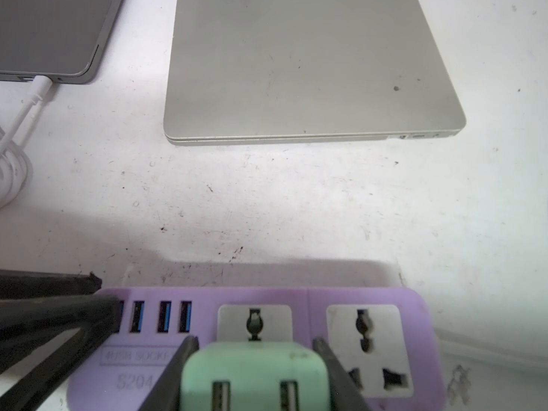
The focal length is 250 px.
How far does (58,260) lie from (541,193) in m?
0.322

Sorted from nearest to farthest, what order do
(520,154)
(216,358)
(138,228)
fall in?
(216,358) < (138,228) < (520,154)

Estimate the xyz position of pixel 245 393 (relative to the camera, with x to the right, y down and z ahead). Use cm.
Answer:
(-0.8, 4.6, 6.5)

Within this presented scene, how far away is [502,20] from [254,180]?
0.932ft

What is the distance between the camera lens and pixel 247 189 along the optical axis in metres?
0.171

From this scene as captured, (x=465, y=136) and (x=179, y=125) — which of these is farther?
(x=465, y=136)

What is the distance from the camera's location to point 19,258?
13.9 cm

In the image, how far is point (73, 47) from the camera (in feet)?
0.613

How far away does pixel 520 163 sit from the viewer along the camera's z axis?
0.200 metres

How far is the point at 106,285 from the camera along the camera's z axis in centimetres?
13.9

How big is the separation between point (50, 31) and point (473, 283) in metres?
0.353

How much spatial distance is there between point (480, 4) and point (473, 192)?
201 millimetres

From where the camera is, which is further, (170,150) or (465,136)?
(465,136)

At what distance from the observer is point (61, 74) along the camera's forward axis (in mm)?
179

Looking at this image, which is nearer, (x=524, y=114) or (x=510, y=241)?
(x=510, y=241)

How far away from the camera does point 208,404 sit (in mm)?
63

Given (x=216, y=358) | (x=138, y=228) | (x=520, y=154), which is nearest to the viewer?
(x=216, y=358)

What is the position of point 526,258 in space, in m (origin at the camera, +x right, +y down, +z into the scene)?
(0.157, 0.031, 0.174)

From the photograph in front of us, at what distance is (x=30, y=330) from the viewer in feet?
0.220

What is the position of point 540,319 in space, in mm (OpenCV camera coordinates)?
(153, 62, 160)

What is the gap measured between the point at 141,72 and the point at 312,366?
226mm

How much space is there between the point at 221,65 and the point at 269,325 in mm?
175

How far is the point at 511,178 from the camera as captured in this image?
195 millimetres
